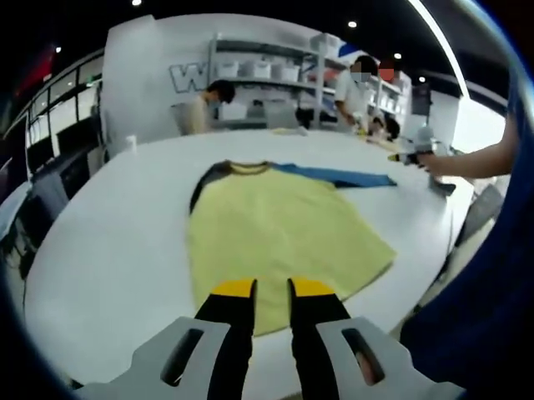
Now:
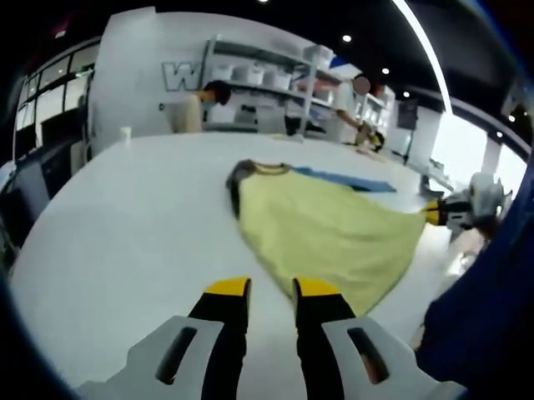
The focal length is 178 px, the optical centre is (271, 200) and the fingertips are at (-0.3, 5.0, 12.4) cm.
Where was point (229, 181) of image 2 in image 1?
[200, 185]
